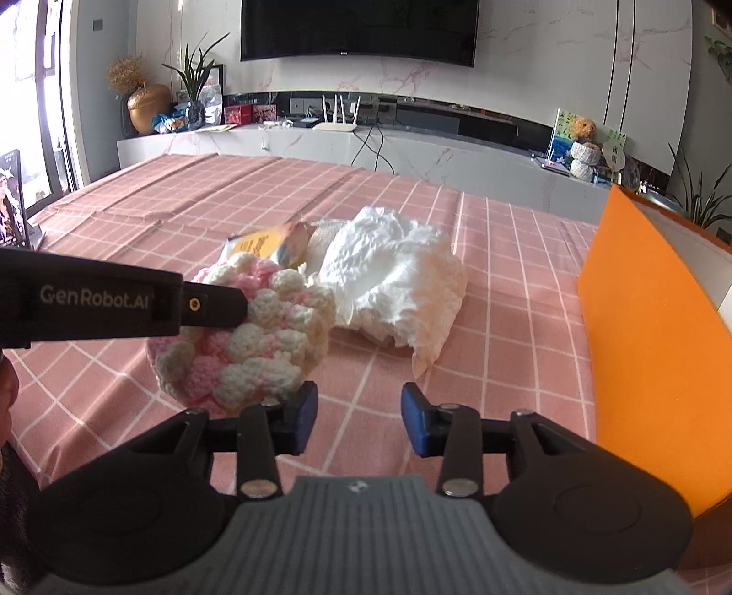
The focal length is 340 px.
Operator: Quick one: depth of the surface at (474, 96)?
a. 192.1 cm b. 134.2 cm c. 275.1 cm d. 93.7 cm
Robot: b
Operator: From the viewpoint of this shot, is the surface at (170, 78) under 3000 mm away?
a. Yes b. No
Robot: a
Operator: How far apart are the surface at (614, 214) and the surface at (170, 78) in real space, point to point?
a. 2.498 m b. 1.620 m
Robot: a
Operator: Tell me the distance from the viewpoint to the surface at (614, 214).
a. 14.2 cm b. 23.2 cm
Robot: b
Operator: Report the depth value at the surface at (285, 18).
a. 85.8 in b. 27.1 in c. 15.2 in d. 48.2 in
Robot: d
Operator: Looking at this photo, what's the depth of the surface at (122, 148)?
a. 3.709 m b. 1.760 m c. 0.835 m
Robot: b
